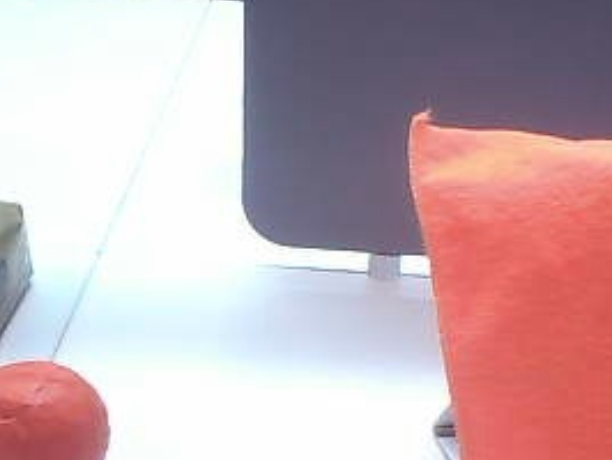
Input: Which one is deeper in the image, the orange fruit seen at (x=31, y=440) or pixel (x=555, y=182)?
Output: the orange fruit seen at (x=31, y=440)
